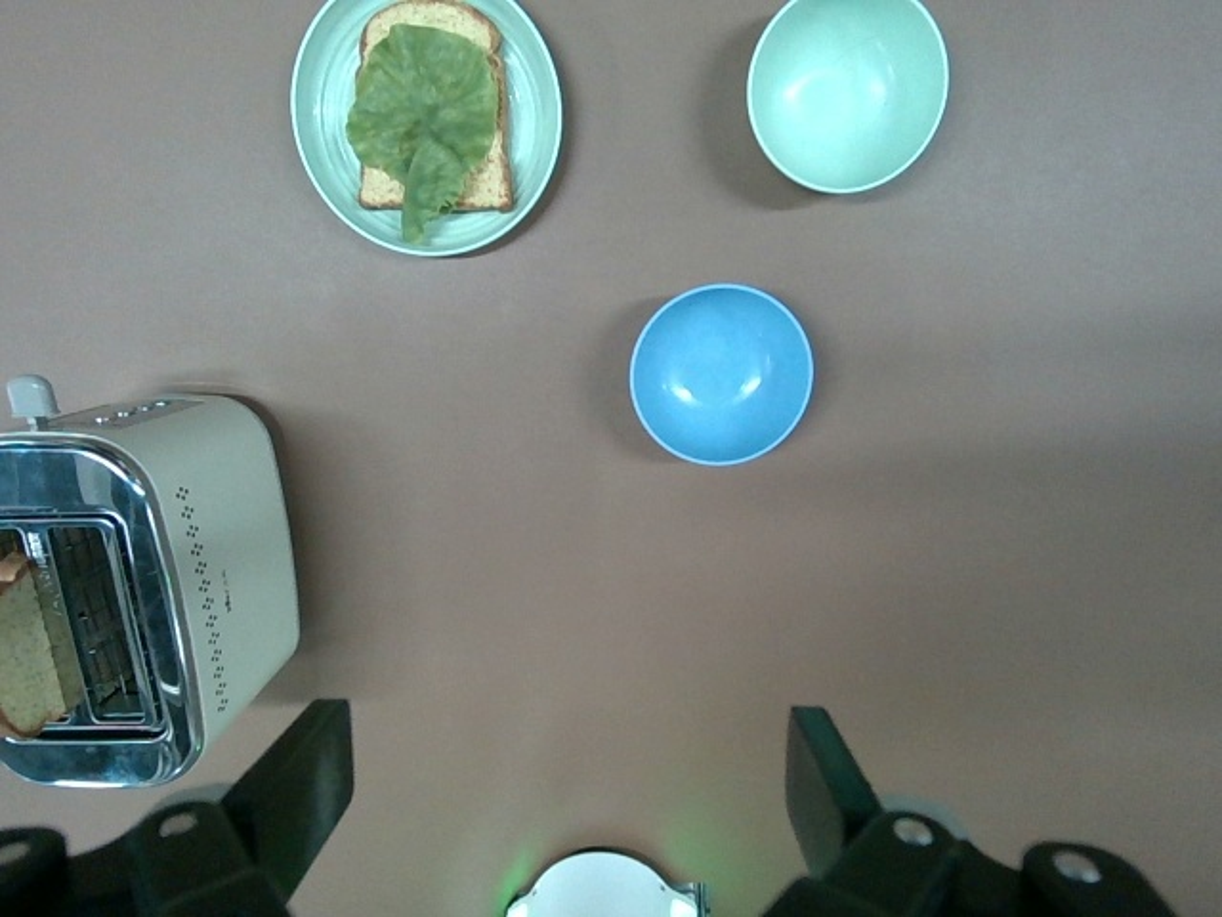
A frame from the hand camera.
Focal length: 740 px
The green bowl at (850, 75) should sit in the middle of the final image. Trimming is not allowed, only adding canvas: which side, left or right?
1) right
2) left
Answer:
1
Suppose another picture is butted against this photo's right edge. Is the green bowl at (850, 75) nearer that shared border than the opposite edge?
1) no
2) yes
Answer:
2
